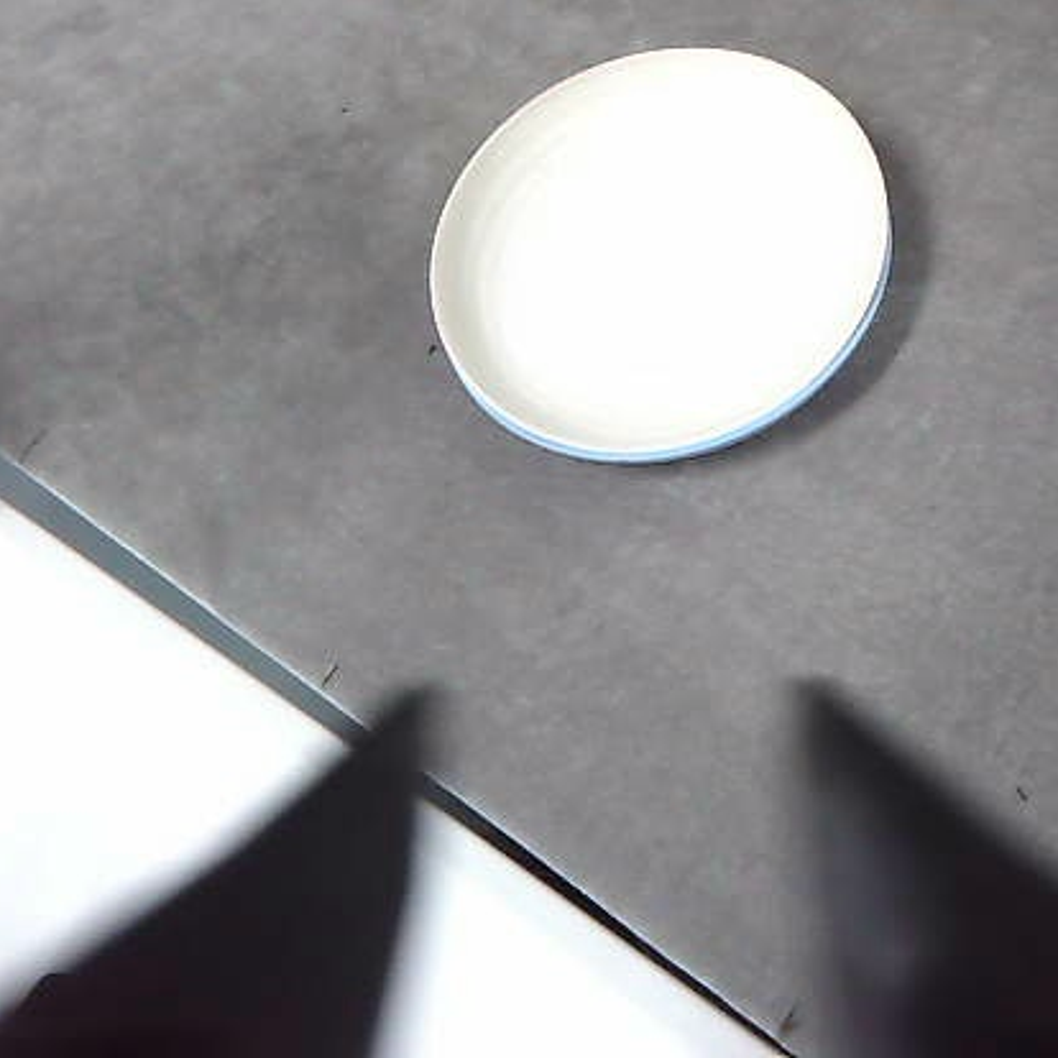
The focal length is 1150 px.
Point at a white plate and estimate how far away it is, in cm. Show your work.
Position in the image: (660, 238)
Endpoints: (450, 362), (872, 150)
Size in the image = √((872 - 450)² + (362 - 150)²) = 472 px
True size ≈ 20.1 cm
Depth = focal length · true size / size in the image = 1150 · 20.1 / 472 = 49.0 cm
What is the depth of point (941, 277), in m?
0.49
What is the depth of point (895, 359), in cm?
47.4
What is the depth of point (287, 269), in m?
0.59
